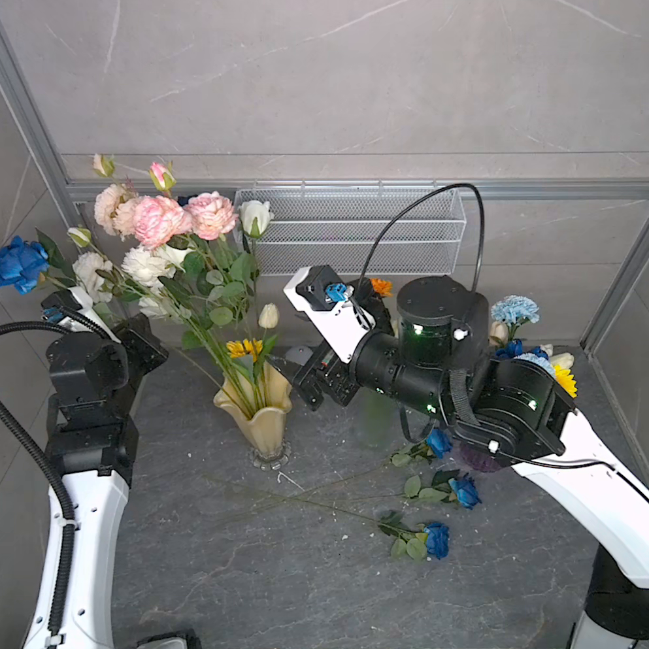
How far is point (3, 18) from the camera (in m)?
0.738
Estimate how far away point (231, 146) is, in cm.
88.6
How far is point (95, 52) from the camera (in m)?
0.772
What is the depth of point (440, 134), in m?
0.866
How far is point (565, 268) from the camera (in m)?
1.112
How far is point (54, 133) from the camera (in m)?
0.872
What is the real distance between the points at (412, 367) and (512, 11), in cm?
68.0
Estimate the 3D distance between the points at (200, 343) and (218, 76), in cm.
44.7
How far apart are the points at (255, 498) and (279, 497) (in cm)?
4.9
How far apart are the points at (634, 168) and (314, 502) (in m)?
0.902
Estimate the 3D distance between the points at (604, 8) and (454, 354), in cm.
72.9
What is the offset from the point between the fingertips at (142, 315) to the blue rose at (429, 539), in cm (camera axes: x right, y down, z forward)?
45.4, 38.3, 16.1
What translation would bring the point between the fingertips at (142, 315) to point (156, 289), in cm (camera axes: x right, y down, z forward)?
0.0, -4.9, 5.3
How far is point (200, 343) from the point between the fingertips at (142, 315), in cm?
12.1
